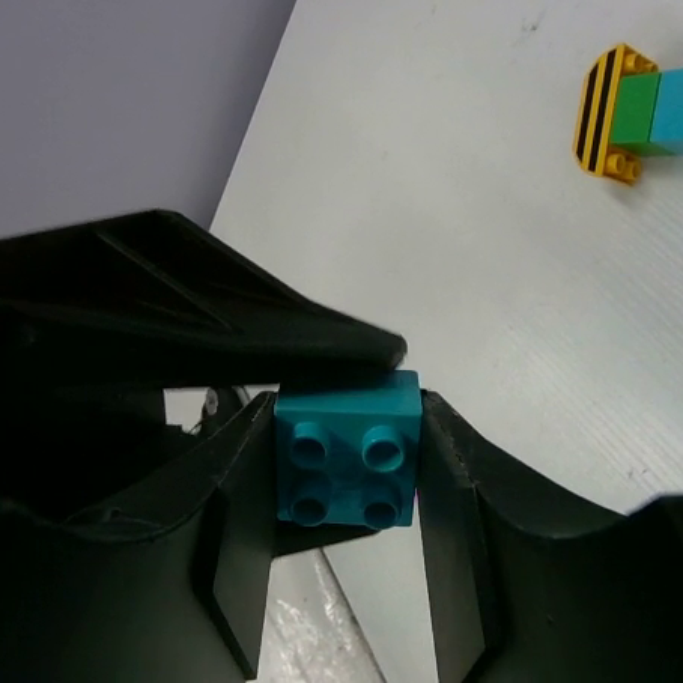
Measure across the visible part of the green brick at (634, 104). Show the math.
Real span ≈ 3.8 cm
Opposite edges: (630, 75), (641, 155)
Span in the image = √((641 - 630)² + (155 - 75)²) = 81 px
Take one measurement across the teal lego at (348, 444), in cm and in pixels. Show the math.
Real span ≈ 3.1 cm
Opposite edges: (348, 388), (348, 524)
Span in the image = 524 - 388 = 136 px
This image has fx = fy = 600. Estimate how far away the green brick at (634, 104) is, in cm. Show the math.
Depth = focal length · real span / span in the image = 600 · 3.8 / 81 = 28.1 cm
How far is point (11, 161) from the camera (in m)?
0.59
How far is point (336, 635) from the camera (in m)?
0.48
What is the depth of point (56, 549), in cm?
4.2
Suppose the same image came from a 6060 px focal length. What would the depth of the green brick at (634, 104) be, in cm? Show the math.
Depth = focal length · real span / span in the image = 6060 · 3.8 / 81 = 284.3 cm
